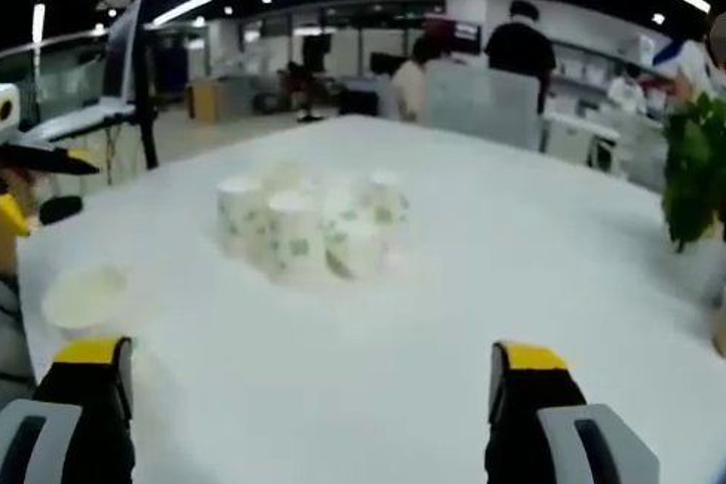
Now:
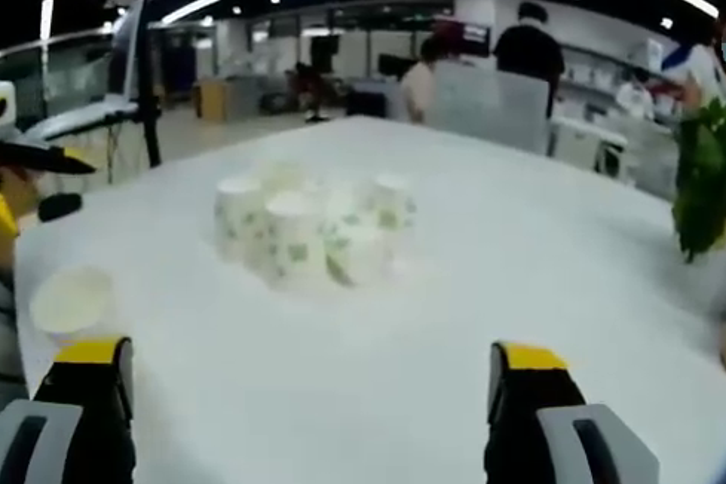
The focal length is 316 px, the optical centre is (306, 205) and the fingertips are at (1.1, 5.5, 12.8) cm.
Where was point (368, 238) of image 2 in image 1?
[366, 233]
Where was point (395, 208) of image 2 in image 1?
[390, 204]
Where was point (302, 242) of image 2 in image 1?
[302, 238]
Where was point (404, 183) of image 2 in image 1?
[397, 179]
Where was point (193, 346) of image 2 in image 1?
[200, 340]
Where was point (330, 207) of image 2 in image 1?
[327, 204]
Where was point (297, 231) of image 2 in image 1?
[297, 227]
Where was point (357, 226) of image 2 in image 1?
[354, 222]
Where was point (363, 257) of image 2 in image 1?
[360, 251]
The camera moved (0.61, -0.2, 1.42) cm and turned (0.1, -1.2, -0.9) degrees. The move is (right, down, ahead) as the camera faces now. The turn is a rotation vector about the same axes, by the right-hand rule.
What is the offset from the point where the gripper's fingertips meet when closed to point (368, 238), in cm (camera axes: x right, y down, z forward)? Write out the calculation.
In image 1: (366, 233)
Lens distortion: small
Without the rotation = (366, 233) rotated by (-0.1, 1.2, 0.9) degrees = (372, 235)
Shift in x = 372 − 368 = 4 px, too small to triangulate
Estimated depth ≈ 29.9 cm
Right of the camera ≈ 6.0 cm
Down from the camera ≈ 3.2 cm
From the fingertips = (right, down, depth) − fingertips = (6.0, 3.2, 29.9) − (1.1, 5.5, 12.8) = (4.9, -2.3, 17.1) cm
Between the fingers? no
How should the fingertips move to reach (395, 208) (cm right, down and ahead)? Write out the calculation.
In image 1: (390, 204)
Lens distortion: small
Without the rotation = (390, 204) rotated by (-0.1, 1.2, 0.9) degrees = (397, 206)
Shift in x = 397 − 395 = 2 px, too small to triangulate
Estimated depth ≈ 33.0 cm
Right of the camera ≈ 9.6 cm
Down from the camera ≈ 0.4 cm
From the fingertips = (right, down, depth) − fingertips = (9.6, 0.4, 33.0) − (1.1, 5.5, 12.8) = (8.5, -5.1, 20.2) cm
Between the fingers? no
